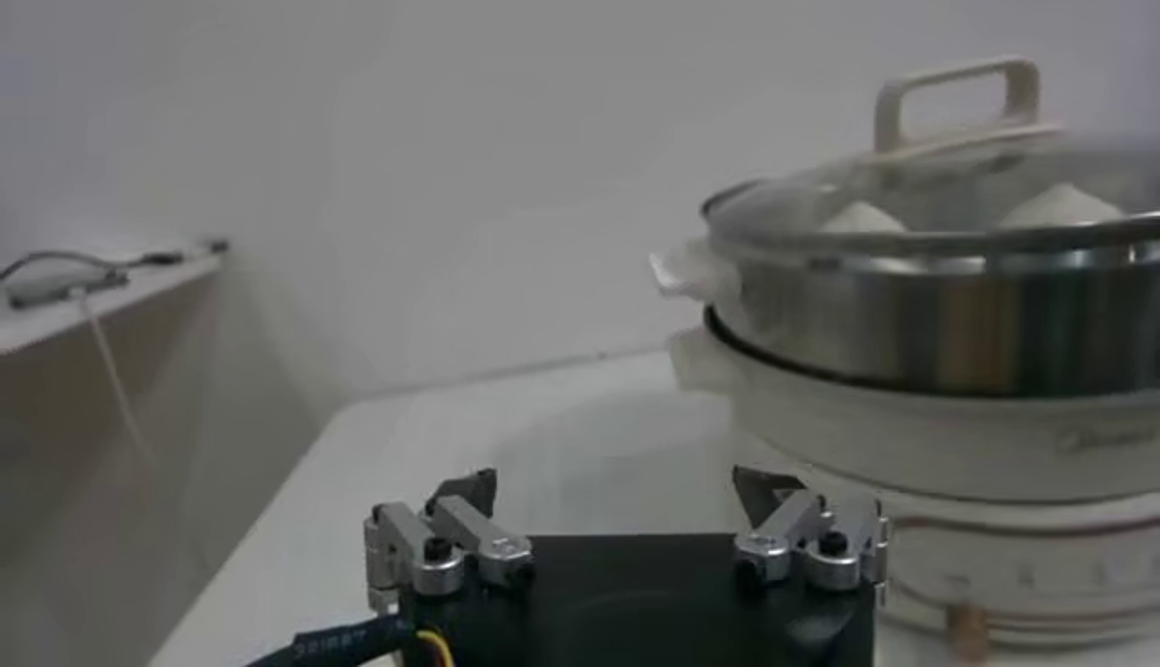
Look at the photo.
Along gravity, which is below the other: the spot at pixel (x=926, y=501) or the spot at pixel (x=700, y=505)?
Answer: the spot at pixel (x=700, y=505)
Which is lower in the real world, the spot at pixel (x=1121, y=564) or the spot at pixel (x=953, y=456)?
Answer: the spot at pixel (x=1121, y=564)
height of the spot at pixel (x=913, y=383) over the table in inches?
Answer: 6.1 in
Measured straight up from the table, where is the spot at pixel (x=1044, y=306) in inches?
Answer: 7.6 in
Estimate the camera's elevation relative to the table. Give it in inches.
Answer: 11.2 in
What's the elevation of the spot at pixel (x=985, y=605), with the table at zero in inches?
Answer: 1.6 in
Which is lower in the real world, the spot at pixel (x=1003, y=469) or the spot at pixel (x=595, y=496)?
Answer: the spot at pixel (x=595, y=496)
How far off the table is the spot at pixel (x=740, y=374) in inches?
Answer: 5.3 in
